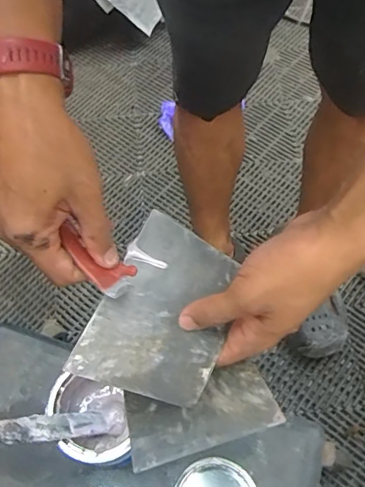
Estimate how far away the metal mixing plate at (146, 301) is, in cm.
35.7
